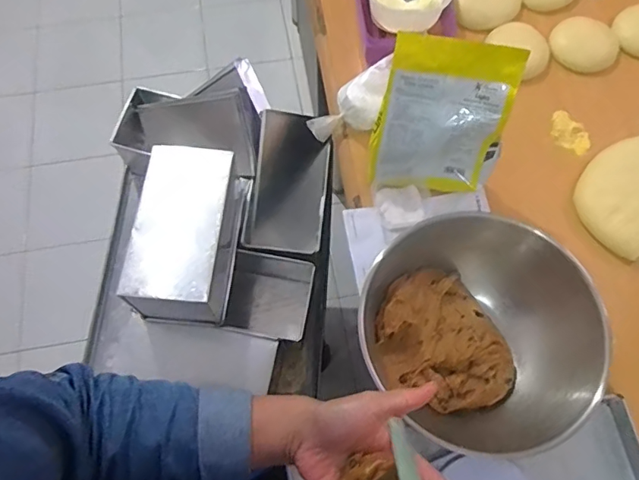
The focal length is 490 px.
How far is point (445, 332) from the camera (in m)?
0.561
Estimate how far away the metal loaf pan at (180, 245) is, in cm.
76.1
